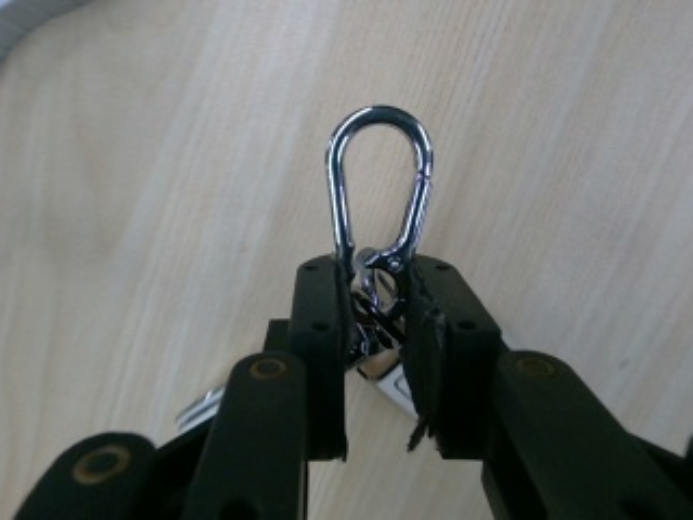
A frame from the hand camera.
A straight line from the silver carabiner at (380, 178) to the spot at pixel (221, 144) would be 54 mm long.
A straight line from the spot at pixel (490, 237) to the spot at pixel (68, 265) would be 149 mm long.
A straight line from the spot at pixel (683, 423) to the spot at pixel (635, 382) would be 23 mm long.
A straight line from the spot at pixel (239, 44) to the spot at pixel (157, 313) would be 97 mm long.
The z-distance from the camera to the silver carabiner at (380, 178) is 157 mm.
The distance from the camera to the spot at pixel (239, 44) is 152 mm.
